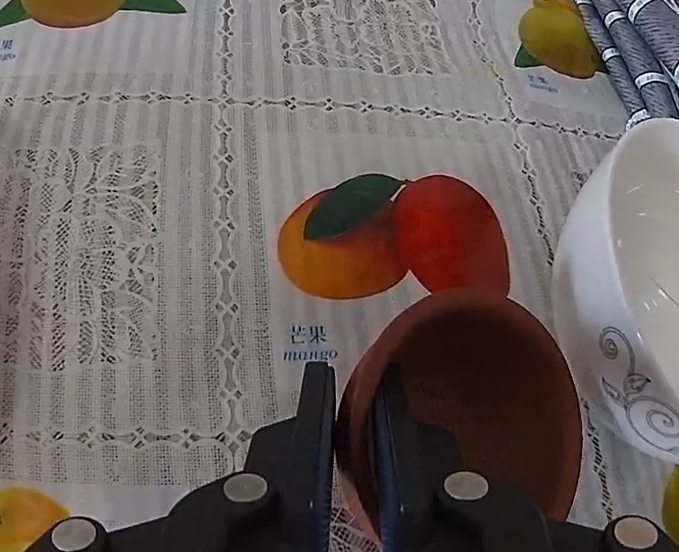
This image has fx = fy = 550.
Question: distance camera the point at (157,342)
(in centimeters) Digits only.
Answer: 15.8

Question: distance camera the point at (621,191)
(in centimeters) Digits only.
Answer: 17.4

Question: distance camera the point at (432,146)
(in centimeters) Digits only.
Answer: 21.2

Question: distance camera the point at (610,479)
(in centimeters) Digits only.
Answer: 17.3

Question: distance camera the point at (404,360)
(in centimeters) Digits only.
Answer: 13.1

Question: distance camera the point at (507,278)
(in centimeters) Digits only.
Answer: 19.6

